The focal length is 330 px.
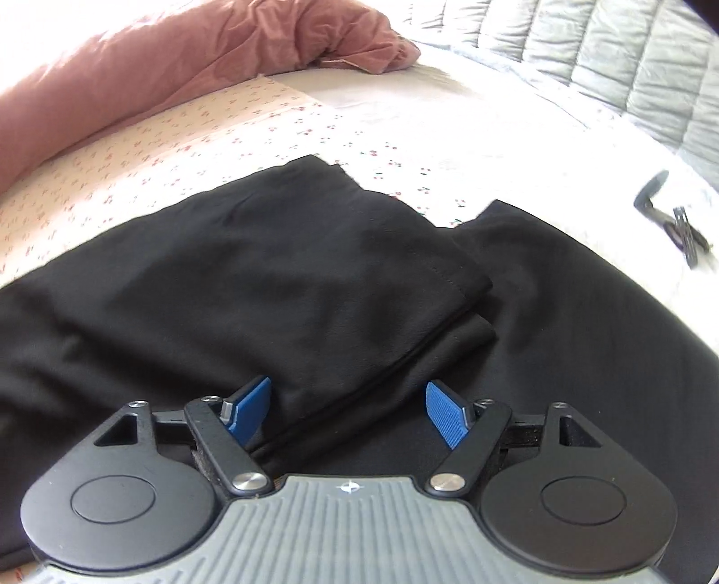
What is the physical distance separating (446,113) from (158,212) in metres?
0.370

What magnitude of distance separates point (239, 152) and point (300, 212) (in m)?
0.139

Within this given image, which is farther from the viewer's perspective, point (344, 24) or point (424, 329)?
point (344, 24)

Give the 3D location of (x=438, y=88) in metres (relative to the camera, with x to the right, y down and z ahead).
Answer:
(0.151, -0.365, 0.457)

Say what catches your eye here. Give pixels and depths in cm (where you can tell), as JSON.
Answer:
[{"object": "pants", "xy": [252, 287], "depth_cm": 17.9}, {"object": "grey quilted headboard", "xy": [629, 59]}]

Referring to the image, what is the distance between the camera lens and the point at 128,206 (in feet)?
0.811

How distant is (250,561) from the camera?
37 mm

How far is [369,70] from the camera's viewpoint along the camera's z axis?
48.6 cm

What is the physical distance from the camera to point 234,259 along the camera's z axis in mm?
191

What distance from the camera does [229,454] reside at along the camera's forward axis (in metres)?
0.065

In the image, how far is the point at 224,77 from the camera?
43.7 centimetres

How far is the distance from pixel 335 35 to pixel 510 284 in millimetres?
580

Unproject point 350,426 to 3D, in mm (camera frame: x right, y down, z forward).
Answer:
(1, 50, 133)

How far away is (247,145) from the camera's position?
1.004 feet

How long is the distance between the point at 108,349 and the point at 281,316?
10.1 centimetres

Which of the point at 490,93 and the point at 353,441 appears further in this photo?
the point at 490,93

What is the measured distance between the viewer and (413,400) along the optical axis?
0.143 meters

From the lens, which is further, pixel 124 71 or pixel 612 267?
pixel 124 71
